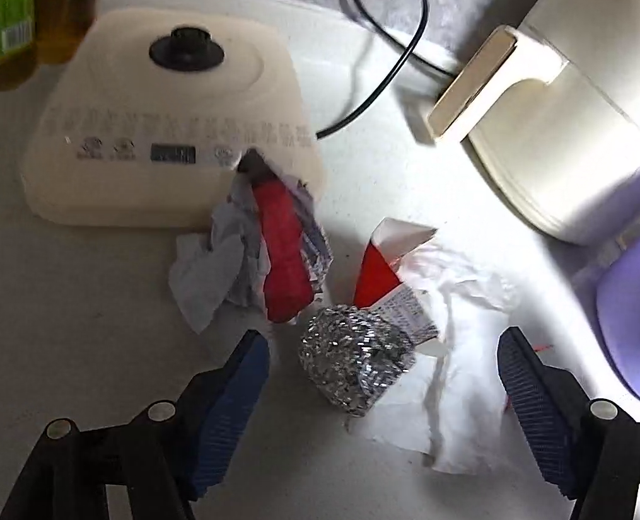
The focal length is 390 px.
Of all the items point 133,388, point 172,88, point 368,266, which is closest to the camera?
point 133,388

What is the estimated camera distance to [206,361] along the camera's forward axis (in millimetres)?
160

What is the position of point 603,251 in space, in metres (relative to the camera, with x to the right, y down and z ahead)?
(0.316, -0.005, 0.351)

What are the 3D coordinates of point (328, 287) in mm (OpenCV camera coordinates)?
(5, 15, 204)

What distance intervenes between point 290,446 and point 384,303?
77 millimetres

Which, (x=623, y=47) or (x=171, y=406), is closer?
(x=171, y=406)

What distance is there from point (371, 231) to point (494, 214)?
132 mm

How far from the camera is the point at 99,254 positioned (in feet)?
0.552

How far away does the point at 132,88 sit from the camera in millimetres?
200

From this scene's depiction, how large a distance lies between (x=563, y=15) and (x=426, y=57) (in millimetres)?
165

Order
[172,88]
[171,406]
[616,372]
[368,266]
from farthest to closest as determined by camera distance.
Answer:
[616,372] > [172,88] > [368,266] > [171,406]

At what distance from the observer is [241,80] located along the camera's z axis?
24.1 centimetres

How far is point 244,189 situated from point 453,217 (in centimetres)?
18.5

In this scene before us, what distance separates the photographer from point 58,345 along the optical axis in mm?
137

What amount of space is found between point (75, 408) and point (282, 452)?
88mm

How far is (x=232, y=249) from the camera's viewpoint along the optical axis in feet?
0.495

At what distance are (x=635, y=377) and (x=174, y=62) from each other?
1.373ft

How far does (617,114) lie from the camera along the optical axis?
0.210 meters

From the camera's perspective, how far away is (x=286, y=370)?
17.1 centimetres

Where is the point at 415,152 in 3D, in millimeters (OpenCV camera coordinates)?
(80, -92, 315)

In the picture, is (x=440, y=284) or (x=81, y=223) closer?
(x=81, y=223)

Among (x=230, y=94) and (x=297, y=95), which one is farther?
(x=297, y=95)

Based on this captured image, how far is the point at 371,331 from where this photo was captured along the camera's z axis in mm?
144
